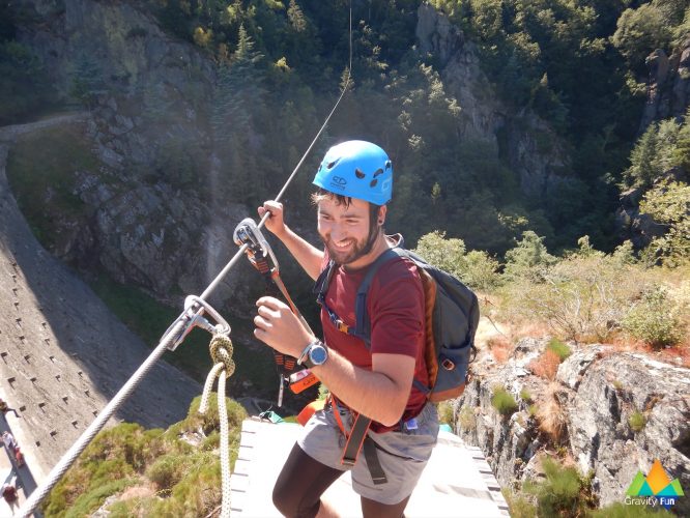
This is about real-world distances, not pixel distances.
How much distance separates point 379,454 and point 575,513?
3254 millimetres

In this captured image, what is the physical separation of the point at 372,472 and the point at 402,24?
1486 inches

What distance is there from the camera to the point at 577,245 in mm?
27750

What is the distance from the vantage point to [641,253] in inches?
702

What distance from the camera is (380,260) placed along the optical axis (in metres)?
1.97

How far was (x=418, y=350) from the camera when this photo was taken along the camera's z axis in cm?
177

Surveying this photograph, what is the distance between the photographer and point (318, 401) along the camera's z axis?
3.08 metres

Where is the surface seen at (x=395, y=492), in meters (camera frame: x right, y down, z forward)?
(0.27, 1.26, 2.30)

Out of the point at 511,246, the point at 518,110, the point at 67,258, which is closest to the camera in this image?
the point at 67,258

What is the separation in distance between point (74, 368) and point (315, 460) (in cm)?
1544

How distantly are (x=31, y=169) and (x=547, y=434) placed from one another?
22243 mm

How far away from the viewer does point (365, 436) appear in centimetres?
224

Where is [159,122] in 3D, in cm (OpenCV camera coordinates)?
(-1006, -737, 2302)

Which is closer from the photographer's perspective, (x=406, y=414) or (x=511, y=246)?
(x=406, y=414)

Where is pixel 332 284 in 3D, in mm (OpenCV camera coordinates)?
(-70, 138, 2307)

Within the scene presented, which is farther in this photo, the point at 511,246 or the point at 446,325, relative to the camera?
the point at 511,246

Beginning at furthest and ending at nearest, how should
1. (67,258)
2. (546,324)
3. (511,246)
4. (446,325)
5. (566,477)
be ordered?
(511,246)
(67,258)
(546,324)
(566,477)
(446,325)

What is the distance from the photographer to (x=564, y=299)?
6973mm

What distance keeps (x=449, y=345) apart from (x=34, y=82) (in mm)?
28470

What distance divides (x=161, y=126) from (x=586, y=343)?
23.3 meters

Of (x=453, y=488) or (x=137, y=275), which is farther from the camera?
(x=137, y=275)

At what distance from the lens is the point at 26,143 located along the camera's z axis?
19391mm

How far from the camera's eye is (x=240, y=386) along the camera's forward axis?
1888 centimetres
